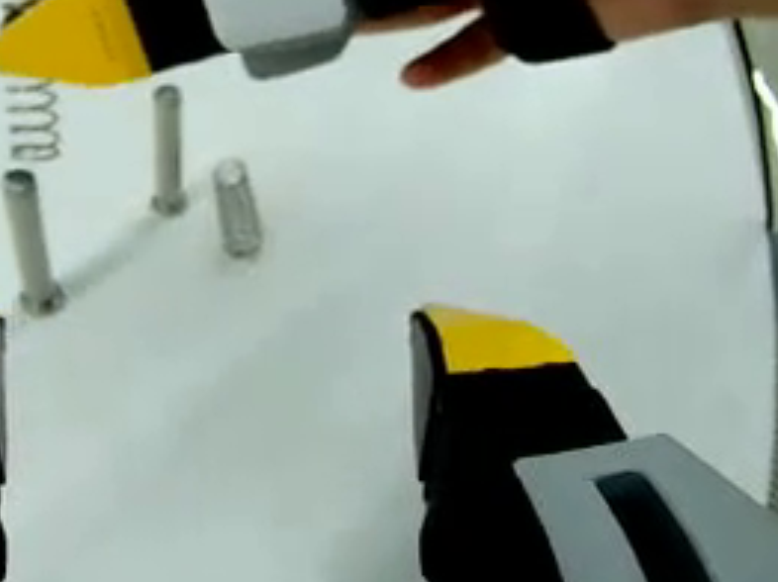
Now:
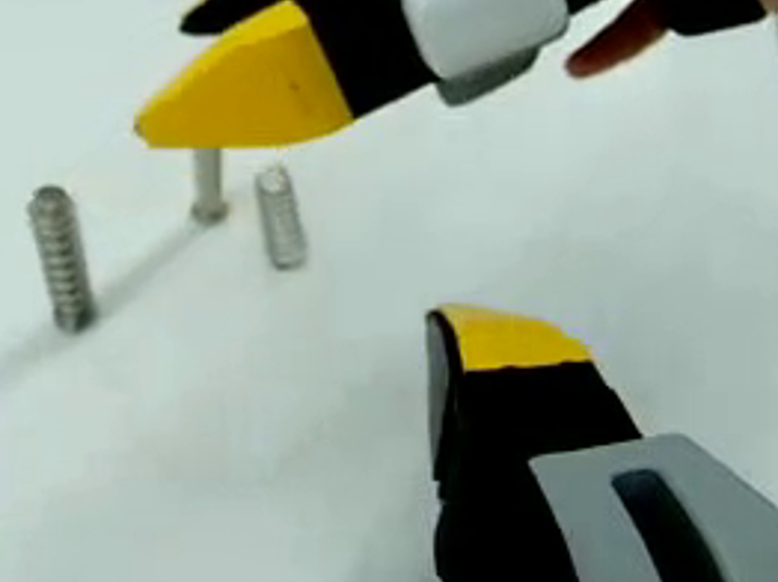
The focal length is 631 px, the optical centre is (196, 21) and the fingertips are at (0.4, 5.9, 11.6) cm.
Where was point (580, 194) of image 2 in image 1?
[532, 193]
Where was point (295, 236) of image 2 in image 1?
[251, 226]
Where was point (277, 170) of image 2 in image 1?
[233, 164]
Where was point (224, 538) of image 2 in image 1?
[196, 518]
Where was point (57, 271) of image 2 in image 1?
[25, 255]
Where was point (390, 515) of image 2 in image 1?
[358, 498]
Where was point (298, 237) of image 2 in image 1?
[254, 228]
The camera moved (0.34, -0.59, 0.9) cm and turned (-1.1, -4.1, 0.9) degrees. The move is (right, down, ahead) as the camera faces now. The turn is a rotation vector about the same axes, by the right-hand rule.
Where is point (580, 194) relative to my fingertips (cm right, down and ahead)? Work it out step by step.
In image 1: (532, 193)
Lens distortion: too large to triangulate
Depth: about 25.2 cm
Right of the camera: about 18.3 cm
Down from the camera: about 8.2 cm
From the fingertips = (right, down, depth) - fingertips = (18.3, 8.2, 25.2) - (0.4, 5.9, 11.6) = (17.9, 2.3, 13.6) cm
Between the fingers? no
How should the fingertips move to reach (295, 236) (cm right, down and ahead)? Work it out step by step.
In image 1: (251, 226)
Lens distortion: small
Corrected for the turn = (251, 226) rotated by (1.1, 4.1, -0.9) degrees = (300, 213)
Disparity in y = 213 - 236 = -23 px
Pixels from centre = 213 - 21 = 192 px
Depth = (focal length * move down - pixels from centre * move ahead) / disparity = (631 * (-0.59) - 192 * 0.9) / (-23) = (-372.29 - 172.8) / (-23) = -545.09 / (-23) = 23.7 cm
Right of the camera: about 3.9 cm
Down from the camera: about 8.5 cm
From the fingertips = (right, down, depth) - fingertips = (3.9, 8.5, 23.7) - (0.4, 5.9, 11.6) = (3.5, 2.6, 12.1) cm
Between the fingers? no
